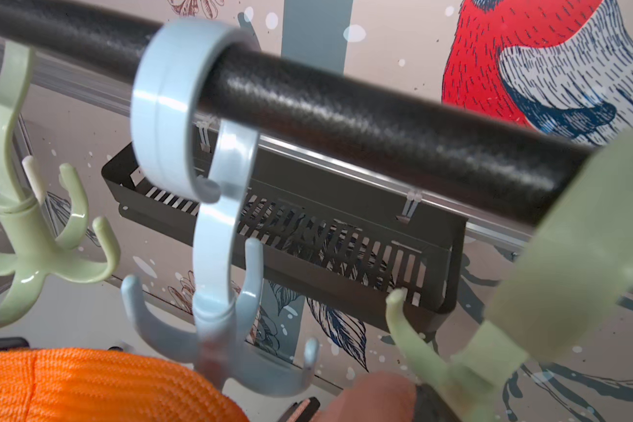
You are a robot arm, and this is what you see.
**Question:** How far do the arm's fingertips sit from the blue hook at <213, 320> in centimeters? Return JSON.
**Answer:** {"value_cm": 4}

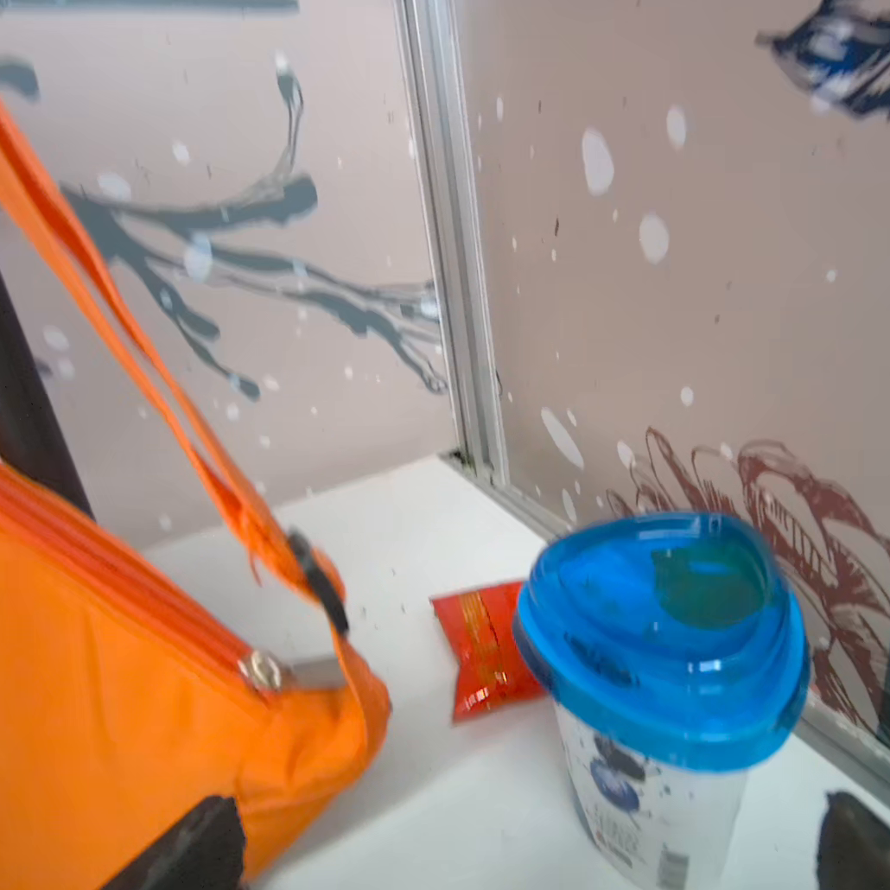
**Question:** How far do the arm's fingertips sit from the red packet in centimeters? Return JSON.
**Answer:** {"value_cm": 21}

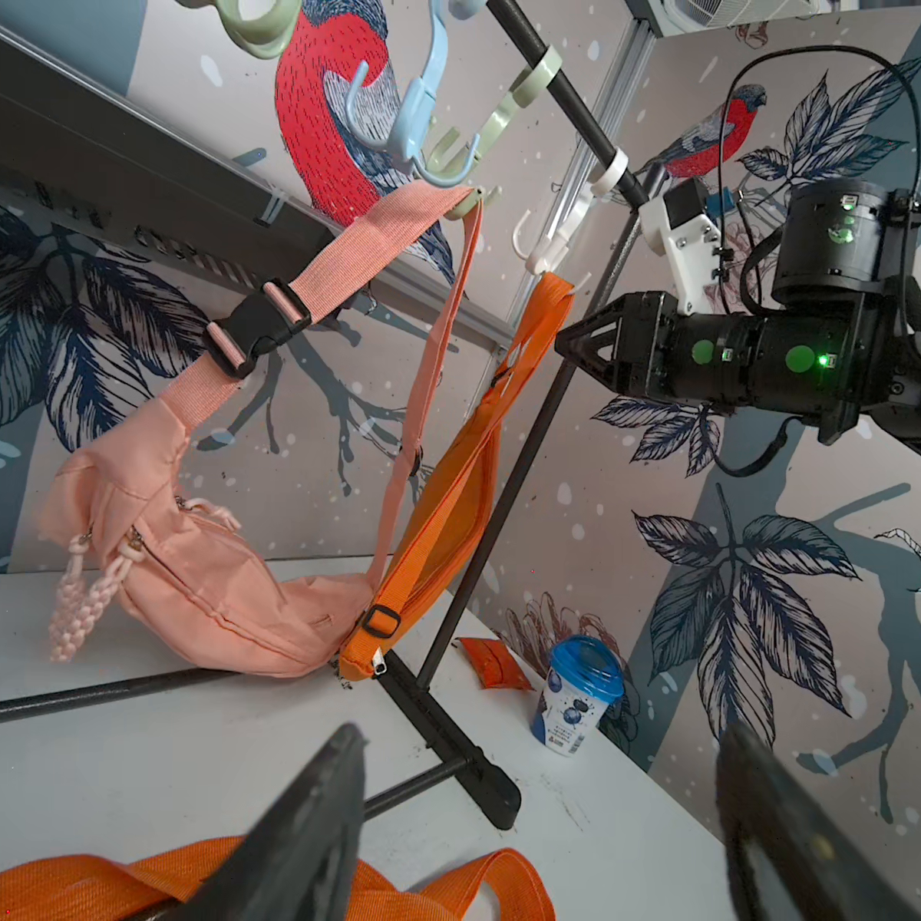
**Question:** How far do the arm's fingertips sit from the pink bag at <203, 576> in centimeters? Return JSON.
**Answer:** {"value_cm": 40}

